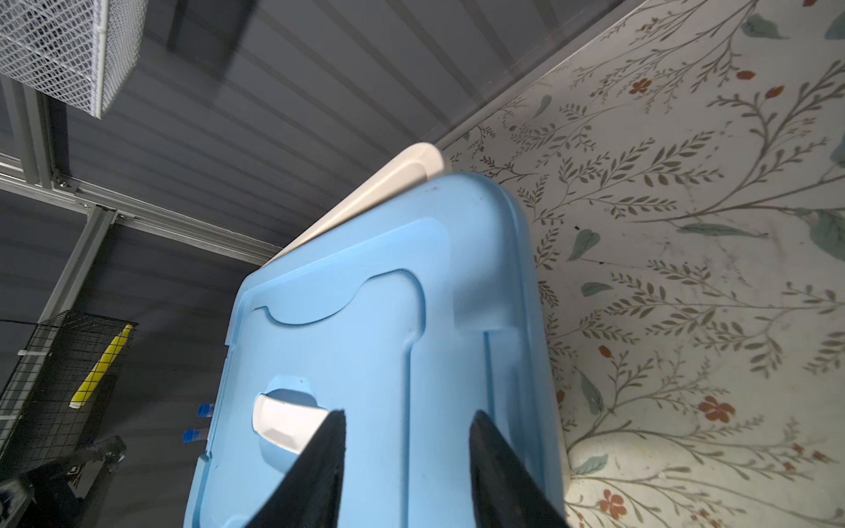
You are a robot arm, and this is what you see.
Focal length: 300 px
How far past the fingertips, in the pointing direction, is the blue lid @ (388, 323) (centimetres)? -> 5.5 cm
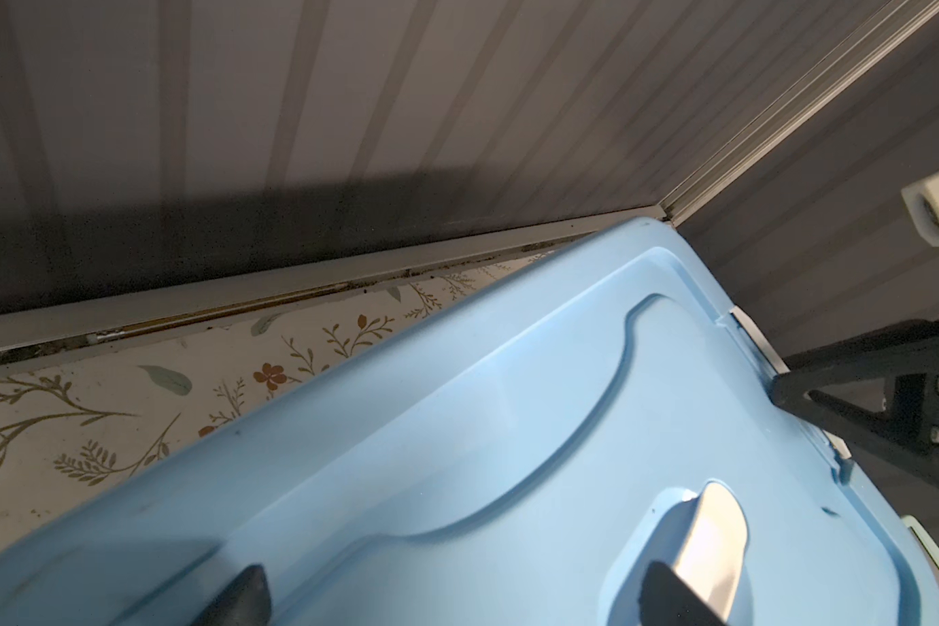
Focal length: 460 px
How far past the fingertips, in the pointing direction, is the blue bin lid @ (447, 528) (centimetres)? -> 2.8 cm
